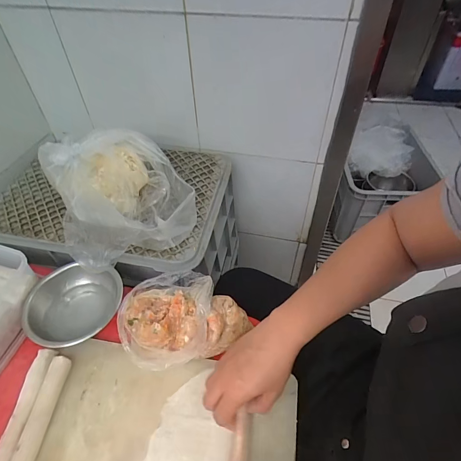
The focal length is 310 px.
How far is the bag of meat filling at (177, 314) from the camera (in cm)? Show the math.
Opposite edges: (117, 326), (252, 326)
Physical span ≈ 21.4 cm
Span in the image = 252 − 117 = 135 px
Depth = focal length × physical span / span in the image = 310 × 21.4 / 135 = 49.1 cm
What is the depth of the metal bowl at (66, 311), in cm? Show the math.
Opposite edges: (23, 306), (119, 305)
Physical span ≈ 16.7 cm
Span in the image = √((119 − 23)² + (306 − 305)²) = 96 px
Depth = focal length × physical span / span in the image = 310 × 16.7 / 96 = 53.9 cm
